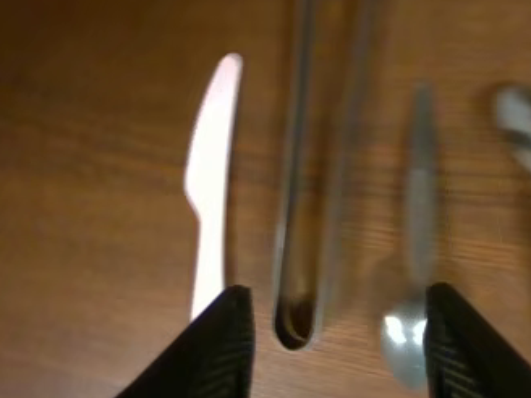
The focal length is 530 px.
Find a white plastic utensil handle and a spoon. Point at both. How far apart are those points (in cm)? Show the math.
White plastic utensil handle: pixel (214, 125), depth ≈ 26.3 cm
Spoon: pixel (403, 321), depth ≈ 22.6 cm
Difference across the image ≈ 12.4 cm
Depth difference = 26.3 − 22.6 = 3.7 cm
Distance = √(difference across the image² + depth difference²) = √(12.4² + 3.7²) = 12.9 cm
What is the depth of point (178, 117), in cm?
27.0
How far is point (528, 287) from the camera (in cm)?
21.5
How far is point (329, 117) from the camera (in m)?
0.248
